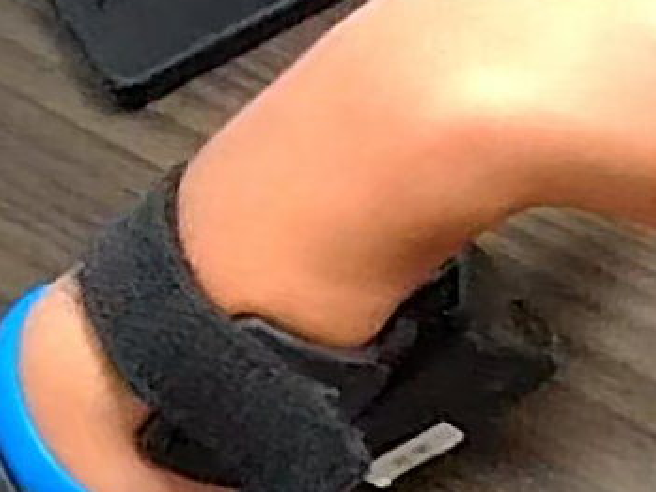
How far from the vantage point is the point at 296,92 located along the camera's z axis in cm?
21.6

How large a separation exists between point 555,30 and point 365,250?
0.049m

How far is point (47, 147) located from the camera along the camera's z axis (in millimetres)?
359

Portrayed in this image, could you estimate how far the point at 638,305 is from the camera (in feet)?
1.034

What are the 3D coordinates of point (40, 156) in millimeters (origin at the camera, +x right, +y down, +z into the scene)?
(-82, -26, 358)

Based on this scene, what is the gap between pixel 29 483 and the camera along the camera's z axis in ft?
0.731

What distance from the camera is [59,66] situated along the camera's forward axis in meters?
0.375

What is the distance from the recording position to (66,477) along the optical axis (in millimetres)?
222

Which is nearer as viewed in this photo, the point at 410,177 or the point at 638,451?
the point at 410,177

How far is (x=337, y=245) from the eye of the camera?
204mm

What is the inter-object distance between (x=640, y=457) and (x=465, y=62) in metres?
0.142

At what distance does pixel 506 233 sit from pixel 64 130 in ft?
0.439

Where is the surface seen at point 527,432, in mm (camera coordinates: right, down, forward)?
(51, 47, 304)

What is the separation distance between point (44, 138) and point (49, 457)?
0.521 ft

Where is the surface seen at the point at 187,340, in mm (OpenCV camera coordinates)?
(-24, 16, 213)

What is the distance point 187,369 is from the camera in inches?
8.38

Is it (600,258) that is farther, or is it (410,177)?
(600,258)

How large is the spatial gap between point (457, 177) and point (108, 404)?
2.91 inches

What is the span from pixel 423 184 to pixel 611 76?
3.7 centimetres

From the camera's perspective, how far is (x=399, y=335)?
9.90 inches
